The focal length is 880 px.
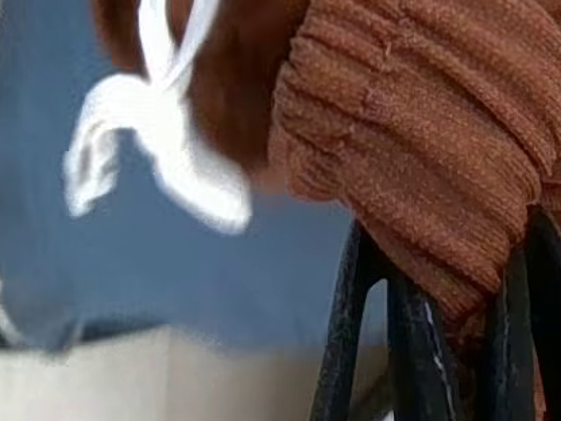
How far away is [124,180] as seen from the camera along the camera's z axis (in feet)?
1.204

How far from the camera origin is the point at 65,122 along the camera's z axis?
0.363 m

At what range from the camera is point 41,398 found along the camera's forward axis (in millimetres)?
904

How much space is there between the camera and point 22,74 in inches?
14.48

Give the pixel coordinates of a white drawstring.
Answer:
(155, 107)

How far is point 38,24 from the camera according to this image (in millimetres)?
365

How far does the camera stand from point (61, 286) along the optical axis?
39.9 centimetres

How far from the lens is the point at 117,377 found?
919 millimetres

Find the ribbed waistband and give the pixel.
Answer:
(424, 132)

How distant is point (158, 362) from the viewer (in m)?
0.925
